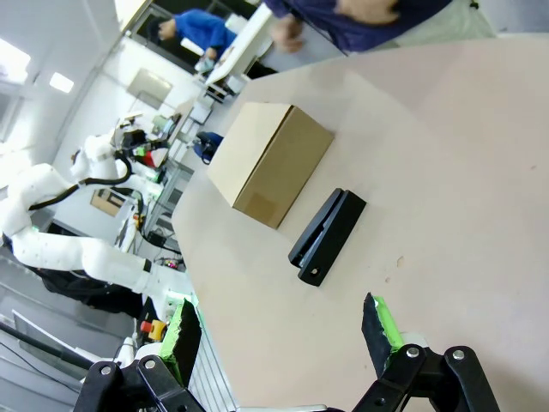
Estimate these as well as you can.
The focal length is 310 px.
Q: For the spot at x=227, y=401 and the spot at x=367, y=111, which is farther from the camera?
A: the spot at x=227, y=401
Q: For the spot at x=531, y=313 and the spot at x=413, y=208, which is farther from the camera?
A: the spot at x=413, y=208
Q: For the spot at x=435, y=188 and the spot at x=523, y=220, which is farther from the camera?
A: the spot at x=435, y=188
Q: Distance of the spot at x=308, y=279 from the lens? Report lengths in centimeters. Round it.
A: 37 cm
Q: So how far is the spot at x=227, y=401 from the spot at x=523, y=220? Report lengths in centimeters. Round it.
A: 69 cm
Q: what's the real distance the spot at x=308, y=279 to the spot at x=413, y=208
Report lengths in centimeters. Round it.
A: 15 cm
